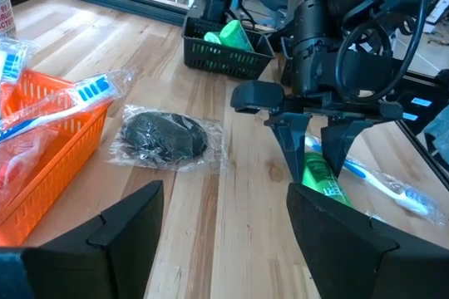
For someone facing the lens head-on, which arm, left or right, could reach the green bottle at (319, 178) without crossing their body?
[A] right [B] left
B
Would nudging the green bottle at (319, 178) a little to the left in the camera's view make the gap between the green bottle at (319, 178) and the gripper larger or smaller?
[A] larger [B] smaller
B
